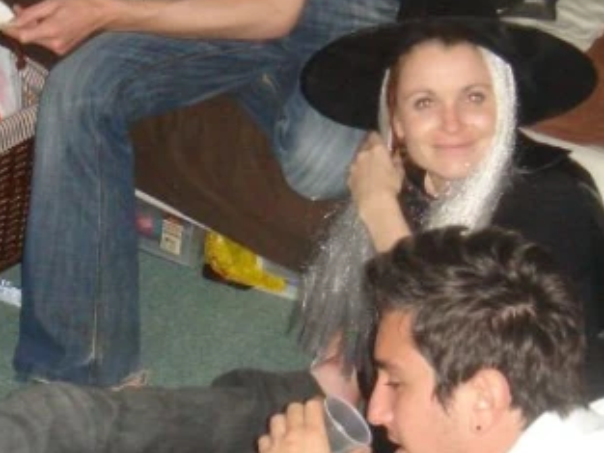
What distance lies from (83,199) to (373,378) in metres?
0.68

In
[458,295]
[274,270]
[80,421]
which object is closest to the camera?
[458,295]

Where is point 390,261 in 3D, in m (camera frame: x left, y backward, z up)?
(-0.10, -1.61, -0.04)

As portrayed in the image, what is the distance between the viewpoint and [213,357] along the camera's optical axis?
281 centimetres

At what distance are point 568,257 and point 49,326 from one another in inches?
40.6

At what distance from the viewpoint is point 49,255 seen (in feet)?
8.22

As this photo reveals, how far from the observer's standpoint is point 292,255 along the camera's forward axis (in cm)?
269

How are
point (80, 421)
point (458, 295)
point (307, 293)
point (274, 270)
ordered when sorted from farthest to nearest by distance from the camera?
point (274, 270)
point (307, 293)
point (80, 421)
point (458, 295)

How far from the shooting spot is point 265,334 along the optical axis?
2885 millimetres

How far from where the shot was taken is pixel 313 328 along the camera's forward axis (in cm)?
248

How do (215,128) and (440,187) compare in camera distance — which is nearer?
(440,187)

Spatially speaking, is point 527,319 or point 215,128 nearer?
point 527,319

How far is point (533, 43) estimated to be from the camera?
2.11 meters

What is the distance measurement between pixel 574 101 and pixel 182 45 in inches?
29.9

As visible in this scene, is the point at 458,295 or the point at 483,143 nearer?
the point at 458,295

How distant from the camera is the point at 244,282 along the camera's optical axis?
118 inches

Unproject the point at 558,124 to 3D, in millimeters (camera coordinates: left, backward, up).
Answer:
(-489, -2644, 196)

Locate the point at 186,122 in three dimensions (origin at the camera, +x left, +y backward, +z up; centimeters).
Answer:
(23, -267, 20)

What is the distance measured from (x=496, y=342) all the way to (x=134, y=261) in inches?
46.9

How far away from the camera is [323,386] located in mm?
2266

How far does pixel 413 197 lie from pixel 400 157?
7cm

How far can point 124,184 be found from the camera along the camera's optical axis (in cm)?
251

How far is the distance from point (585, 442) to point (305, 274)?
113cm
